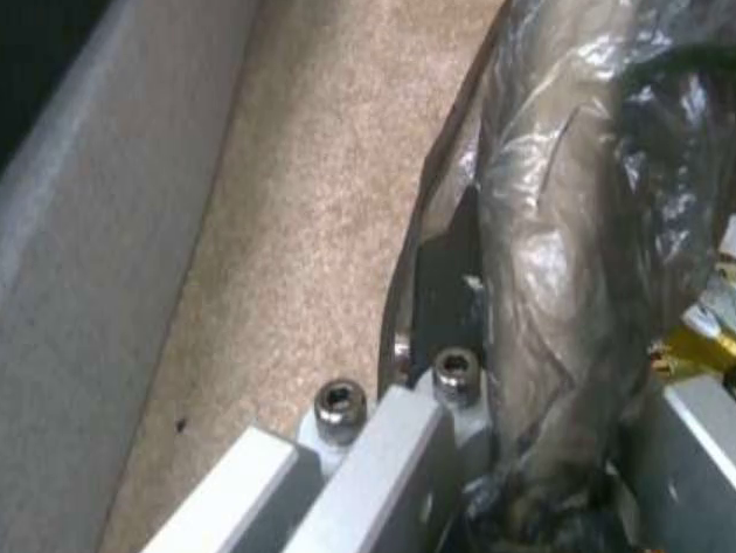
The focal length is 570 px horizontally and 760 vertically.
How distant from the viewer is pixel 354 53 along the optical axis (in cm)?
63.6

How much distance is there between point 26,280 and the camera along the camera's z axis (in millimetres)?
368

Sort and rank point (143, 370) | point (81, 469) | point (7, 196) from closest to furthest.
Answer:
1. point (7, 196)
2. point (81, 469)
3. point (143, 370)

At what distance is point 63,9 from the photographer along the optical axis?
375mm

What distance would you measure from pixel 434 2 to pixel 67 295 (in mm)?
445

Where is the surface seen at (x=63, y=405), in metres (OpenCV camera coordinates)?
(-0.204, 0.064, 0.412)

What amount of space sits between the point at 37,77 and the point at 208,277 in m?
0.213

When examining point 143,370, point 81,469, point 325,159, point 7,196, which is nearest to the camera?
point 7,196

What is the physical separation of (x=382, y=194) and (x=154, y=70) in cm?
21.1

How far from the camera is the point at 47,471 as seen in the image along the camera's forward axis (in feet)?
1.323

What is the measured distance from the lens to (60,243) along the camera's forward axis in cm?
39.2

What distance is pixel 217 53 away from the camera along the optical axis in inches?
22.74

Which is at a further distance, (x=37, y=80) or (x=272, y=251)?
(x=272, y=251)

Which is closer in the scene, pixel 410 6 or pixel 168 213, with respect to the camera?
pixel 168 213

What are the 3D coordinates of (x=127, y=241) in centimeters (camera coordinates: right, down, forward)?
(-18.3, -2.1, 46.1)

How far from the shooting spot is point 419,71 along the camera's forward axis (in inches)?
23.89

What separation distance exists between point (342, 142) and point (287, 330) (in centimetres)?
16.2

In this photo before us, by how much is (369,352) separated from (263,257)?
0.130 meters

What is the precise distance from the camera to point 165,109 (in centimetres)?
49.4

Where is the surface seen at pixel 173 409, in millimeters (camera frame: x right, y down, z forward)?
(-160, 82, 501)

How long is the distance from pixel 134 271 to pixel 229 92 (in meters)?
0.195

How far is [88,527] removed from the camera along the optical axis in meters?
0.450

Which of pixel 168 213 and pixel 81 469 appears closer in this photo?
pixel 81 469
